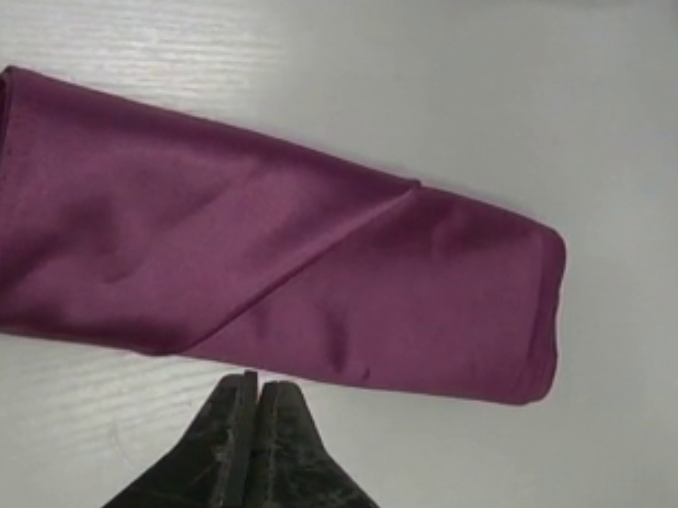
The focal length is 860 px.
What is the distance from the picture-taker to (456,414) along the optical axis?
1.290 feet

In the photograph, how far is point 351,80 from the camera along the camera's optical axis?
34.3 cm

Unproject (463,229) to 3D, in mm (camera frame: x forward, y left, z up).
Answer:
(359, -51, 10)

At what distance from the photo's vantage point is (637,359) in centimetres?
46.2

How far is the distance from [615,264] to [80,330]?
0.927ft

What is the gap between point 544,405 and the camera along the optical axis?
425mm

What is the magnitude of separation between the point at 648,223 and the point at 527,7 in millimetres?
136

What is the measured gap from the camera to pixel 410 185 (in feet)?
1.133

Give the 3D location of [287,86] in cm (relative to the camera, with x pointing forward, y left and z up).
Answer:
(32.7, 2.0, 6.3)

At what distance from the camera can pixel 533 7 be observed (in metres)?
0.393

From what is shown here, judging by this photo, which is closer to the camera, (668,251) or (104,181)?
(104,181)

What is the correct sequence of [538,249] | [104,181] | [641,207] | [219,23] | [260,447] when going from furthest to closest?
1. [641,207]
2. [538,249]
3. [219,23]
4. [104,181]
5. [260,447]

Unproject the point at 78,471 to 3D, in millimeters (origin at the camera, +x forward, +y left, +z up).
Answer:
(294, 92, -77)

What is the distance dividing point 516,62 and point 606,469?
0.722 ft

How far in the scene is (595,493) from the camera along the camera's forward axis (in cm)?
45.5

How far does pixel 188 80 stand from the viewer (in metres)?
0.305

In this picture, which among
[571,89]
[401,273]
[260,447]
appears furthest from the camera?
[571,89]

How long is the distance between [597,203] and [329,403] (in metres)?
0.175

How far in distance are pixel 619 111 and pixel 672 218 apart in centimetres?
7.2

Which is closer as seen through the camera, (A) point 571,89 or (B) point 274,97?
(B) point 274,97

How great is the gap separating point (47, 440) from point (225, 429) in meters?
0.198

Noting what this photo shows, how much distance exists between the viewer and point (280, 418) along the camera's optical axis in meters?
0.118

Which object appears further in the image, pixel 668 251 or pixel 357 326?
pixel 668 251
